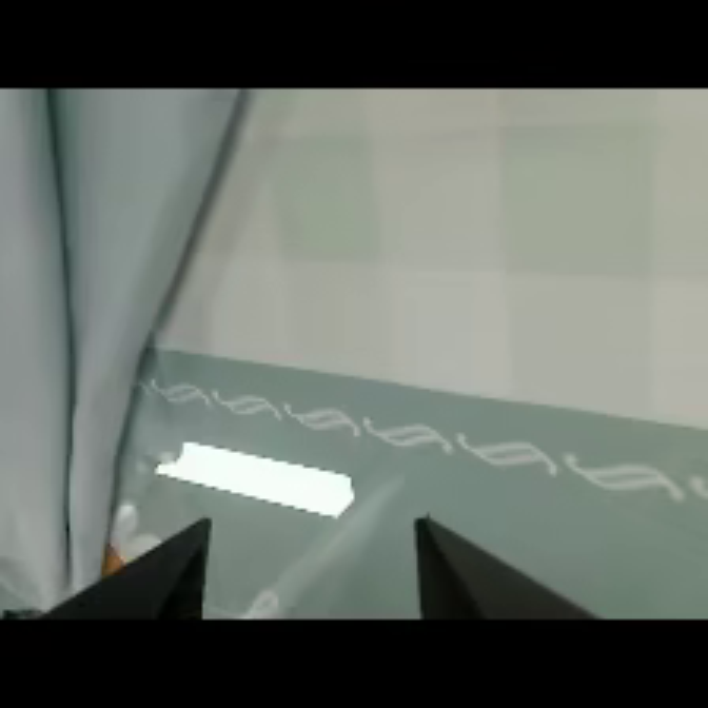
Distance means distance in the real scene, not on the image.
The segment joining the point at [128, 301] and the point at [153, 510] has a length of 110 millimeters.
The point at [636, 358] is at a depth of 203 millimeters.
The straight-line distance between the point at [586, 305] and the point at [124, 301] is 185 millimeters.
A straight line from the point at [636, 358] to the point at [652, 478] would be 37 millimeters long.
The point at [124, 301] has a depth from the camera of 304 millimeters.
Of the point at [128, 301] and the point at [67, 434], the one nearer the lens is the point at [128, 301].
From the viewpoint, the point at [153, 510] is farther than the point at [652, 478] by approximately 144 millimeters.
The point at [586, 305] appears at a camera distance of 205 millimeters.
